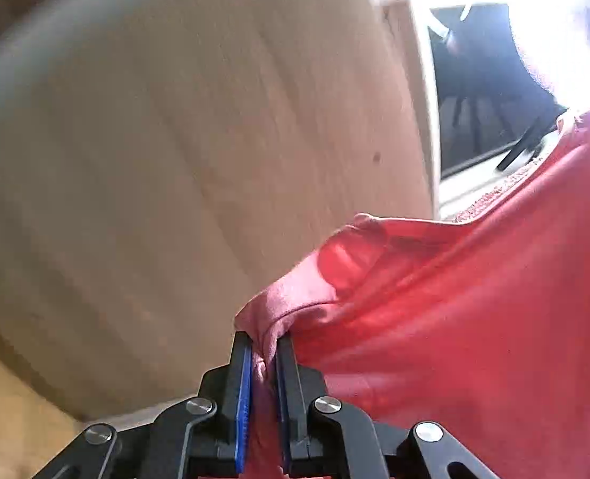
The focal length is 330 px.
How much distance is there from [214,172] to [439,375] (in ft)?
0.770

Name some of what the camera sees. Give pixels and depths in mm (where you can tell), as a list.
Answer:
- wooden cabinet door (174, 172): 268 mm
- red garment (508, 321)

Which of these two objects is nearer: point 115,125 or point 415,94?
point 115,125

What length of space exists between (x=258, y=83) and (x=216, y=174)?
8.8 centimetres

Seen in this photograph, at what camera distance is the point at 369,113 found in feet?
0.918

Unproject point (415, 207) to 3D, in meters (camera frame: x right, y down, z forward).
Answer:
(0.131, -0.035, 0.337)

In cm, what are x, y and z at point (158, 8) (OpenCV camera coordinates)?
(-10.5, -19.2, 20.0)

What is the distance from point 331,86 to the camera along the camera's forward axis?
26.2cm

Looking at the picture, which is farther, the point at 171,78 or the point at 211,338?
the point at 211,338

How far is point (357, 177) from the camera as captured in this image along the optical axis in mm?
307

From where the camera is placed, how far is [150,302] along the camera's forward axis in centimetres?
32.6

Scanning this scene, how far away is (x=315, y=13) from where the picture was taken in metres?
0.229

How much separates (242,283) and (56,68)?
286 mm

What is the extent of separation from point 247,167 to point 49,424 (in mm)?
486

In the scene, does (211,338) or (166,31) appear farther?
(211,338)

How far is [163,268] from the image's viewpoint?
310 mm

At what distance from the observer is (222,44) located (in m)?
0.227

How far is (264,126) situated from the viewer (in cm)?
26.7
